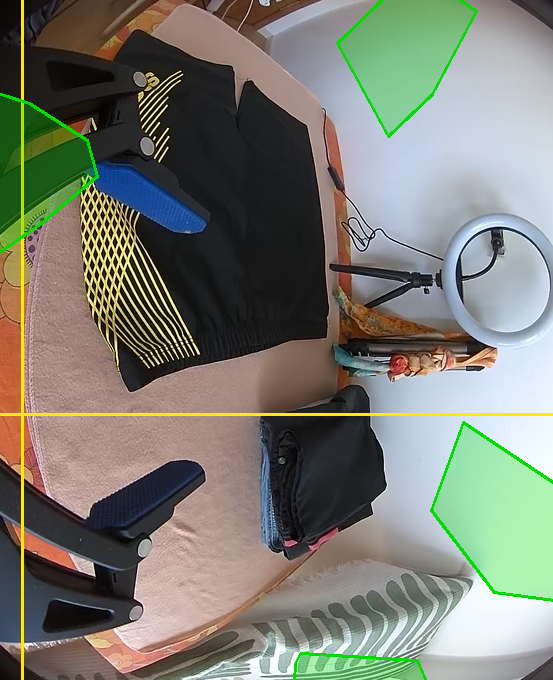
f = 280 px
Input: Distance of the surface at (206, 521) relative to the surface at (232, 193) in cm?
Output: 41.1
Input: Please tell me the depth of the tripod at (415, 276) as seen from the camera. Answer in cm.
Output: 48.8
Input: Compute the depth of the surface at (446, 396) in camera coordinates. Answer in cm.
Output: 49.0
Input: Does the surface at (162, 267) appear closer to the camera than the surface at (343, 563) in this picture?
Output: yes
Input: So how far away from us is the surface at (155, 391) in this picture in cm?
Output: 25.1
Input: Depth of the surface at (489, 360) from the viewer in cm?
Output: 38.2
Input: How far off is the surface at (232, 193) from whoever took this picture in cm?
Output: 30.3
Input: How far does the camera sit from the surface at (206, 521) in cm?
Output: 28.8
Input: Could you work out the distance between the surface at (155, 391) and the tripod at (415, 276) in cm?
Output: 49.2
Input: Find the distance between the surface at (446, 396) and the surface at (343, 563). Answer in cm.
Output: 45.8
